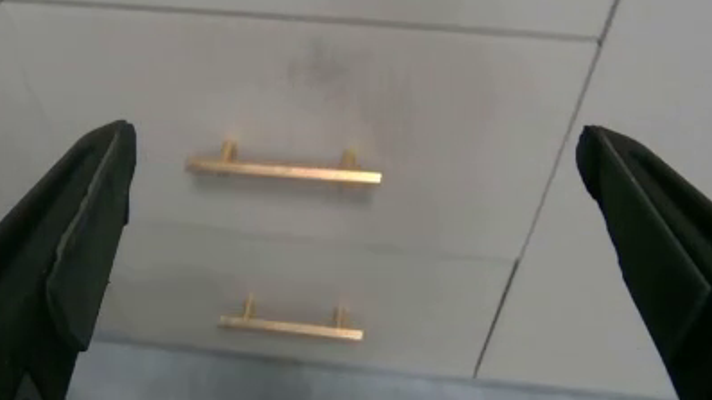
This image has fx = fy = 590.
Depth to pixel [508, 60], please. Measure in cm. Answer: about 40.4 cm
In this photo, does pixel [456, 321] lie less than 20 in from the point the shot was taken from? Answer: no
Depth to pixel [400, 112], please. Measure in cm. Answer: about 44.3 cm
